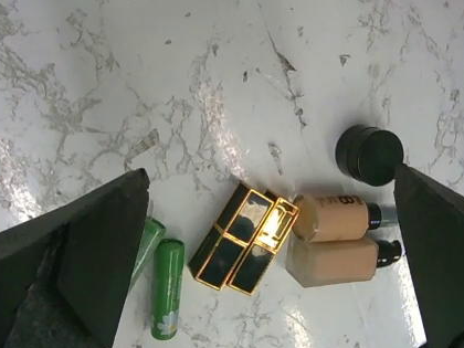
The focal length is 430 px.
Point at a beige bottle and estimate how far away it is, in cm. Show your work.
Position in the image: (328, 219)
Endpoints: (345, 196), (345, 240)
Size in pixels = 240 - 196 = 44 px
Actual size: about 3.4 cm
Depth = focal length * actual size / size in pixels = 430 * 3.4 / 44 = 33.2 cm
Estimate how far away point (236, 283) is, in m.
0.311
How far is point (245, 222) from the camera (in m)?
0.308
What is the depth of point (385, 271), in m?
0.398
